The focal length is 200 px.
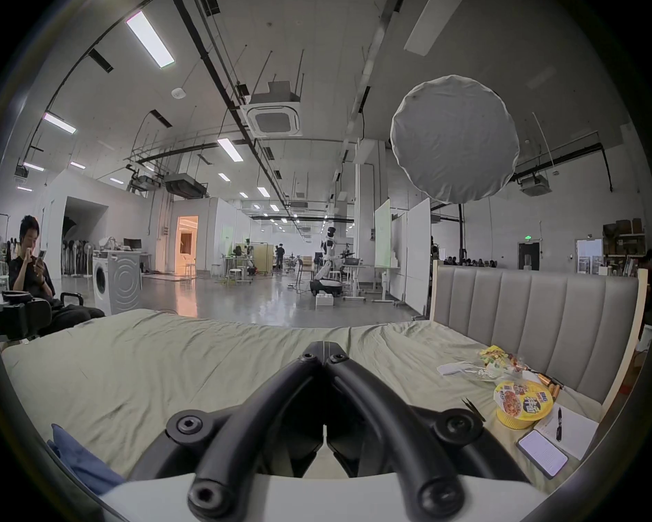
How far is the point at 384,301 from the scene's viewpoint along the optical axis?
378.3cm

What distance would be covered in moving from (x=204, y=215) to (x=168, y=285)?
10.158 feet

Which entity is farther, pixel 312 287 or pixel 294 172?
pixel 294 172

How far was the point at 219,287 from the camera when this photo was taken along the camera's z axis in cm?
478.4

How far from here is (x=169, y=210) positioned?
5941 mm

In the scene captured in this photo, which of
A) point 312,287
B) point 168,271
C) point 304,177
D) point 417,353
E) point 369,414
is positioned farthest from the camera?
point 304,177

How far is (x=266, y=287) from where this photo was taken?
204.91 inches

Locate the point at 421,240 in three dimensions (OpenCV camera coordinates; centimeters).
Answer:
(147.9, -30.9, 279.3)

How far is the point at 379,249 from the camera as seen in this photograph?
4.384m

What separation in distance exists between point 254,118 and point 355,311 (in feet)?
12.508

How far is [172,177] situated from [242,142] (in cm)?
329.6

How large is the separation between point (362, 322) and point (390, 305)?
3.827 feet

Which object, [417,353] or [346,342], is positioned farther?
[346,342]

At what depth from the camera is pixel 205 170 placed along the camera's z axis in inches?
243.60

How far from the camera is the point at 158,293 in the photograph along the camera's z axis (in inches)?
131.39

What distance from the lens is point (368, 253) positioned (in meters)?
5.959

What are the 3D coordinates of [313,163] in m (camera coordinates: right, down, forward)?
(-0.463, -3.779, 6.945)

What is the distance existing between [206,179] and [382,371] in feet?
27.356

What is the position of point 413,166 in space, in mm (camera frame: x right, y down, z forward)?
(558, -605, 1077)

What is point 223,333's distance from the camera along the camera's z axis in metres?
0.808

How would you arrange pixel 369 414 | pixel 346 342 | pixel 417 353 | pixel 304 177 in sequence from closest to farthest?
1. pixel 369 414
2. pixel 417 353
3. pixel 346 342
4. pixel 304 177

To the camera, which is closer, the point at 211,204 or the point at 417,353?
the point at 417,353

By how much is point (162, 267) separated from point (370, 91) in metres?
8.621
